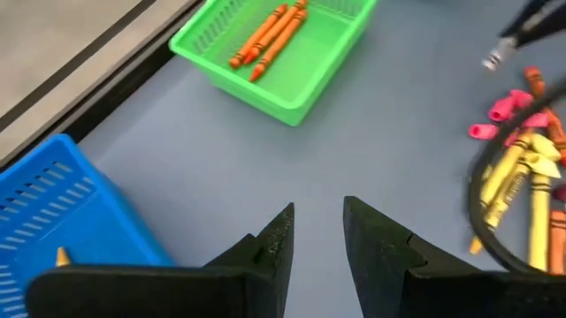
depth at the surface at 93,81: 259 mm
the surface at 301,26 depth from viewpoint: 278 mm
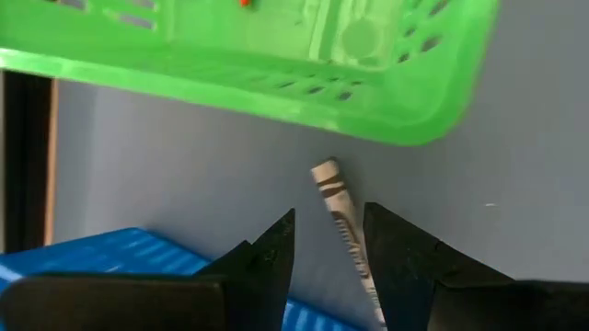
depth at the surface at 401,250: 73 mm
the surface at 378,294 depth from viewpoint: 91 mm
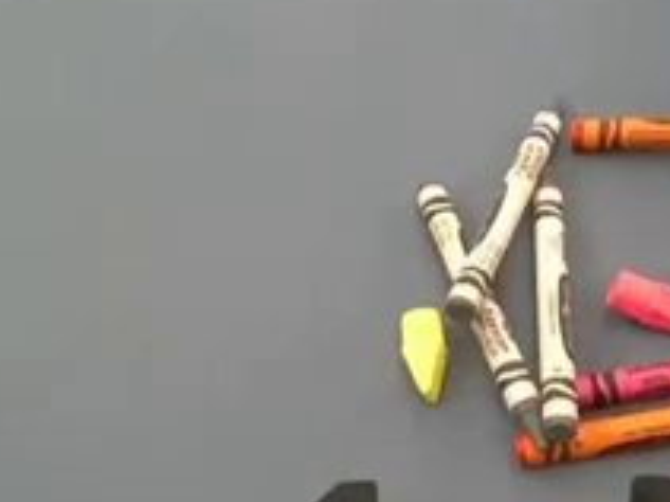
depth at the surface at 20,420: 294 mm
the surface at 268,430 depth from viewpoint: 277 mm
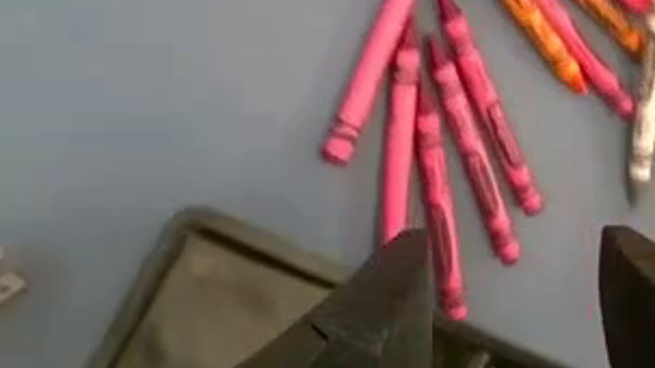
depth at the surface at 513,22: 247 mm
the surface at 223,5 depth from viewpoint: 218 mm
